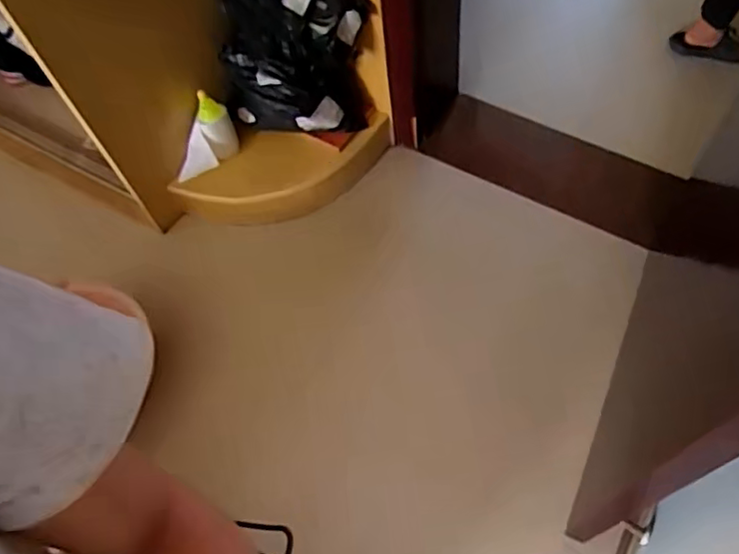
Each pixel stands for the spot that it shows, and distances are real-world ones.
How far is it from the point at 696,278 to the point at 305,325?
57.45 inches

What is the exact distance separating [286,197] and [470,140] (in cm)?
64.0

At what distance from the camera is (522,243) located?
1924 mm

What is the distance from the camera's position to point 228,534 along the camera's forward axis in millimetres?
368

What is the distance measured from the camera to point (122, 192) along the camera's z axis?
1.757m

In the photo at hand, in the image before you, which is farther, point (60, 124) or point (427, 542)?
point (427, 542)

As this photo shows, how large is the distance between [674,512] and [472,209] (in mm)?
1120

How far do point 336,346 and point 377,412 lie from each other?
323 millimetres

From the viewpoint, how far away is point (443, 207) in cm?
195.3

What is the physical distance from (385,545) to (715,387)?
143.9cm

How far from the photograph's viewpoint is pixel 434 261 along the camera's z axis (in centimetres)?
217.6

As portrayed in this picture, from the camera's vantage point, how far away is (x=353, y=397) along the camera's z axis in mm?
2420

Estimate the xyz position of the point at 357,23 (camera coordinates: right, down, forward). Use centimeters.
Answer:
(-2.5, -60.3, 143.9)

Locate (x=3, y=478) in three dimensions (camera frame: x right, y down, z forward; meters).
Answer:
(-0.140, 0.078, 0.247)

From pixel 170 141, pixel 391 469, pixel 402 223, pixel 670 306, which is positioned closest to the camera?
pixel 670 306

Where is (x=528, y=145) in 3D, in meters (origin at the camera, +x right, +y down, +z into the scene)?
(0.518, -0.426, 1.887)

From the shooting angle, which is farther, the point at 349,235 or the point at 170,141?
the point at 349,235

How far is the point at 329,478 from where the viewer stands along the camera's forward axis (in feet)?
7.806

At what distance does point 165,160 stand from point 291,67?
1.363ft

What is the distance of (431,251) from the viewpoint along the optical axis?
214.1 cm

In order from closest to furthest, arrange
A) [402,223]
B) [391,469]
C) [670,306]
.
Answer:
[670,306], [402,223], [391,469]

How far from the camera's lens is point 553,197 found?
6.459 feet

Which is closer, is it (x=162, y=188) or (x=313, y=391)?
(x=162, y=188)
